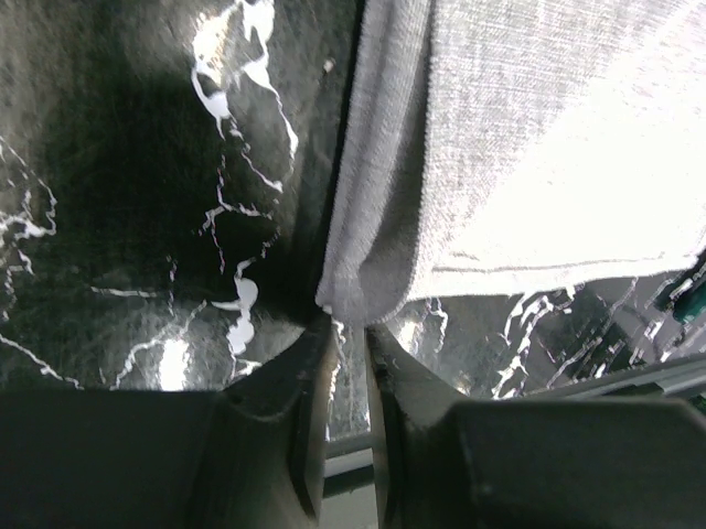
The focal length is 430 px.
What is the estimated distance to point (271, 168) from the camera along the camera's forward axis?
113 mm

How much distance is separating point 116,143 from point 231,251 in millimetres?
39

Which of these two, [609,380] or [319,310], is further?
[609,380]

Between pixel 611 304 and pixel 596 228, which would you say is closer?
pixel 596 228

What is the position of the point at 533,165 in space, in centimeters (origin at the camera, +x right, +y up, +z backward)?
(6.4, 3.7, -15.2)

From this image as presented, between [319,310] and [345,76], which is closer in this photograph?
[345,76]

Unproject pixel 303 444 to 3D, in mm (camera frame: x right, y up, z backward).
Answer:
(-8, -29, -69)

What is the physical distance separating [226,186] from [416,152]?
4.9 cm

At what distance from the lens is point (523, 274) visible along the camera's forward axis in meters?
0.18

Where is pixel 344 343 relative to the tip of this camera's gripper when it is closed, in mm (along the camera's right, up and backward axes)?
(-2, -9, -13)

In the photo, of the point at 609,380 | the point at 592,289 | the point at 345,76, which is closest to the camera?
the point at 345,76

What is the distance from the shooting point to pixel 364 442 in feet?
0.68

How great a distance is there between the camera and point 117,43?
85 millimetres

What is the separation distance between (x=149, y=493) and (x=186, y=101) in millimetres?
88

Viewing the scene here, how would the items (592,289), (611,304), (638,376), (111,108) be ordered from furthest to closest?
(638,376), (611,304), (592,289), (111,108)

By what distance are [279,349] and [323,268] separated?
0.112 feet

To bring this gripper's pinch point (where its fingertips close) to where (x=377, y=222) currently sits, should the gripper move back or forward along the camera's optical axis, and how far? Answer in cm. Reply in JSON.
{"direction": "back", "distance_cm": 2.9}

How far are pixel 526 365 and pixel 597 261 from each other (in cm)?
7.2

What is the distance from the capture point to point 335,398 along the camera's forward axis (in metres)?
0.18

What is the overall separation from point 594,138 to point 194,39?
0.14m

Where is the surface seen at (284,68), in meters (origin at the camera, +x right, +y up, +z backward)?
(-0.017, 0.048, -0.102)

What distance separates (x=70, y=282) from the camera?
10.4 cm

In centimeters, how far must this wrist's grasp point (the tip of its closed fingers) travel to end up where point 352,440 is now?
8.0

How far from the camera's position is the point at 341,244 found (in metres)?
0.13

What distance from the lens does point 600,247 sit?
8.08 inches

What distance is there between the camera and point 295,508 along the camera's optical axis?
72 mm

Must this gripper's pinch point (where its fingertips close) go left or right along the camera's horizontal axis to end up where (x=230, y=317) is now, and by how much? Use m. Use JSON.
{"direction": "left", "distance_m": 0.036}
